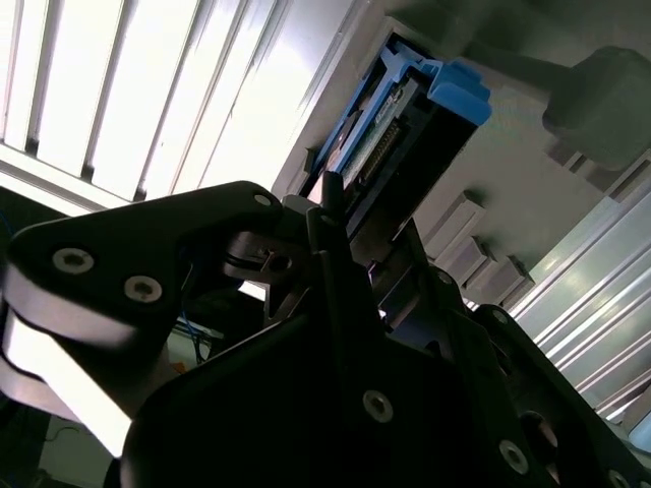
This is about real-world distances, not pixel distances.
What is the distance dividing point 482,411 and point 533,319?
319 mm

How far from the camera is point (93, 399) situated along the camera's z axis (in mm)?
67

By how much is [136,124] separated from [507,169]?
0.255 meters

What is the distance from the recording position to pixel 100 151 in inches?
11.28

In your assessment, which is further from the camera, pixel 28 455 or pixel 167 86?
pixel 28 455

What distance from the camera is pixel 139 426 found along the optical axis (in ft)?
0.188

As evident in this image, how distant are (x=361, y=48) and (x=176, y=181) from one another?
0.524 ft

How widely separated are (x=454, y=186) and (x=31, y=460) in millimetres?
2226

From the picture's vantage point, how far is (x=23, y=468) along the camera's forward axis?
176.0cm

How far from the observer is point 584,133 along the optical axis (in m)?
0.125

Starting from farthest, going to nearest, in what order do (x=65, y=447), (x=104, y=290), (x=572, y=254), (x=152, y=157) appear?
(x=65, y=447) > (x=572, y=254) > (x=152, y=157) > (x=104, y=290)

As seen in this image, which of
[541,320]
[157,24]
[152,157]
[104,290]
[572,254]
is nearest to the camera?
[104,290]

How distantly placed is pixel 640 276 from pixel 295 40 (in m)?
0.322

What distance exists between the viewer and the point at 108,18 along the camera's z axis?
0.792 ft

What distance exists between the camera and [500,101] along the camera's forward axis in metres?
0.250

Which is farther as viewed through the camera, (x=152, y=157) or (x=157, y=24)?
(x=152, y=157)

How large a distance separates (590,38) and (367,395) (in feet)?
0.862

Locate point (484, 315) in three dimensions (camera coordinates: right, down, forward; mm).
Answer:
(47, 22, 118)

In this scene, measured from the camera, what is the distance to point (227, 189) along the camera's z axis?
109mm

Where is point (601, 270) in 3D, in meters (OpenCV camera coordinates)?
(0.224, 0.024, 0.322)

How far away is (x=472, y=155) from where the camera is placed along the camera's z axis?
10.53 inches

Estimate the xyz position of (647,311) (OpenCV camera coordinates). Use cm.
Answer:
(27.7, 6.0, 34.2)

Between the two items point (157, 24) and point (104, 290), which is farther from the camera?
point (157, 24)
